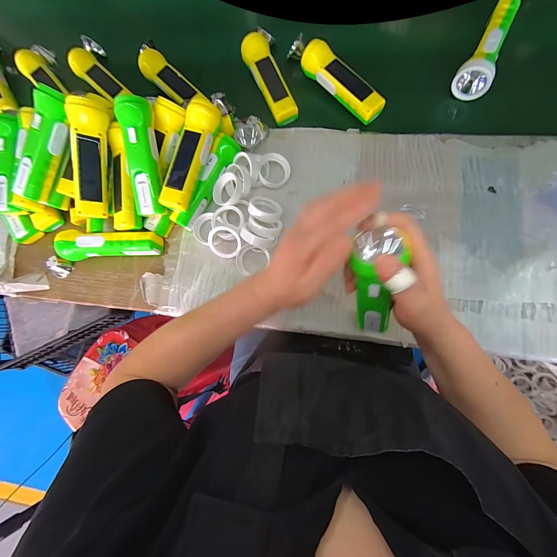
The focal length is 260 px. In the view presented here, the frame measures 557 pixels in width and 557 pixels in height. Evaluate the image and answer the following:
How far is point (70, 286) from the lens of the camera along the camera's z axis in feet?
1.451

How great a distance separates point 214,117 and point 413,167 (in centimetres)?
30.7

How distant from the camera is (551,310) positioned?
0.344m

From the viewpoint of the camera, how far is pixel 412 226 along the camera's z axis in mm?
229

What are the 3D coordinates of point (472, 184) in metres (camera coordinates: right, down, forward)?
(0.287, -0.139, 0.379)

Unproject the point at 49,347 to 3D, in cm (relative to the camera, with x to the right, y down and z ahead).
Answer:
(-84.1, 25.2, 93.8)

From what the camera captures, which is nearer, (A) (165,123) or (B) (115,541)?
(B) (115,541)

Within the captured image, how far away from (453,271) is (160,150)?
47.3 cm

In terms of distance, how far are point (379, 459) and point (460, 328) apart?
15.7 centimetres

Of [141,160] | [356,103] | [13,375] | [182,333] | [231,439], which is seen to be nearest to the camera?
[231,439]

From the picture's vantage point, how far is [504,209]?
370mm

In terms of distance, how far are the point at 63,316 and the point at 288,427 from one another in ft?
3.986

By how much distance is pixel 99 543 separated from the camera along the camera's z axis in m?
0.132

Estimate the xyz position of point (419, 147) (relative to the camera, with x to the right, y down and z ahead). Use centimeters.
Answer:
(21.9, -20.2, 39.5)

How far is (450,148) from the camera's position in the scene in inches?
15.28

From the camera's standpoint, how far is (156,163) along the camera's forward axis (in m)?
0.375

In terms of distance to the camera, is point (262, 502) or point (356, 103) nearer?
point (262, 502)

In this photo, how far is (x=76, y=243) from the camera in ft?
1.322

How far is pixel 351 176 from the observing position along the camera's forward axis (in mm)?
404

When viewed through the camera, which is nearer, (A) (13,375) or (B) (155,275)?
(B) (155,275)

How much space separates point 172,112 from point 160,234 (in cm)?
18.0

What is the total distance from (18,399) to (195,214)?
6.165 feet

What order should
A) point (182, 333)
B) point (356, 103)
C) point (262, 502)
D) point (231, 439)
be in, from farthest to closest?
point (356, 103)
point (182, 333)
point (231, 439)
point (262, 502)
